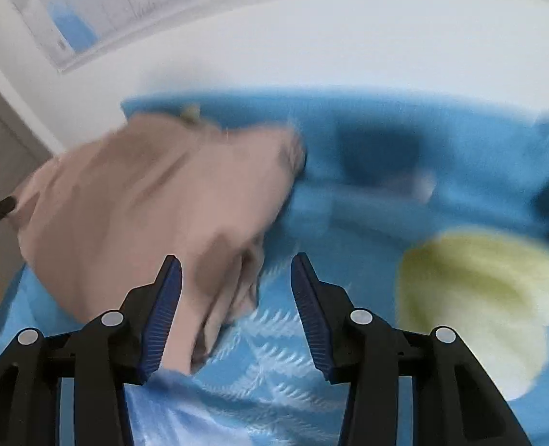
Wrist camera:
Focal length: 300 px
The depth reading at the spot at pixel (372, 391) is 5.5 cm.
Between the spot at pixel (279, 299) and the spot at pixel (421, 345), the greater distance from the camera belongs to the spot at pixel (279, 299).
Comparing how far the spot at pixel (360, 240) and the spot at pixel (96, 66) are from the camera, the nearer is the spot at pixel (360, 240).
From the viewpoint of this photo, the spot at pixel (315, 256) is 19.8 cm away.
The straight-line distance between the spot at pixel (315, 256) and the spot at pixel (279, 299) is 3.7 cm.
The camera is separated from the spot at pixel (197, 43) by 19.3 cm.
